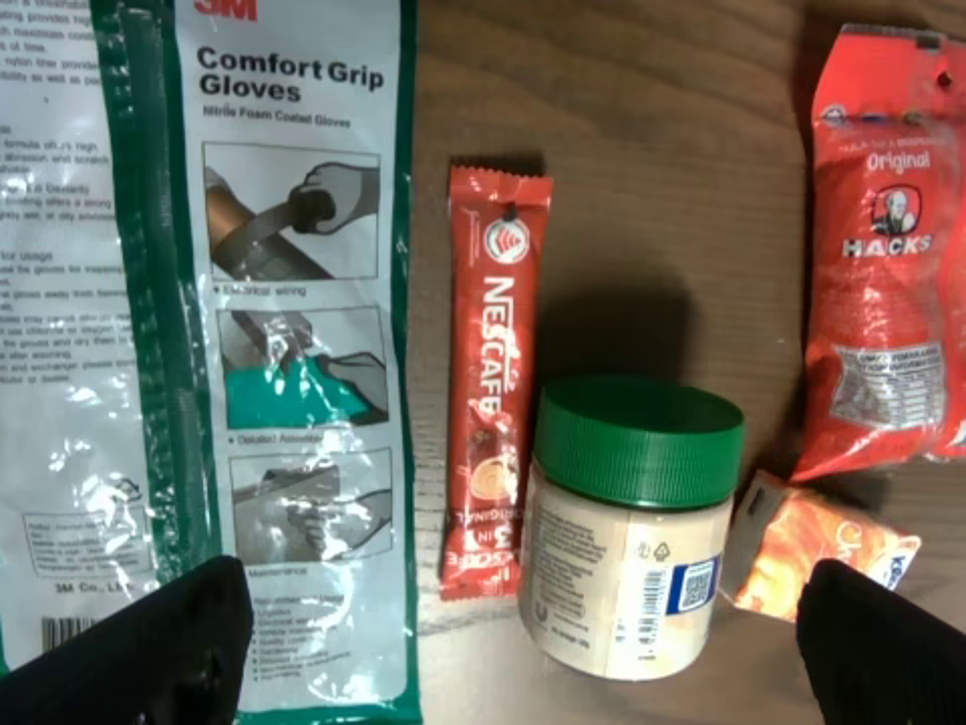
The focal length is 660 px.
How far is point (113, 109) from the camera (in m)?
0.175
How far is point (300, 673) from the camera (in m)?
0.230
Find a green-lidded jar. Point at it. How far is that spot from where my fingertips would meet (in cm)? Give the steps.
Where the fingertips would meet: at (513, 594), depth ~ 9.5 cm
Green-lidded jar: at (632, 528), depth ~ 18.7 cm
Ahead = object depth - fingertip depth = 18.7 - 9.5 = 9.2 cm
Right of the fingertips ~ 3.3 cm
Down from the fingertips ~ 1.4 cm
Distance = sqrt(ahead**2 + right**2 + down**2) = sqrt(9.2**2 + 3.3**2 + 1.4**2) = 9.9 cm
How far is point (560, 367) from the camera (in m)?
0.239
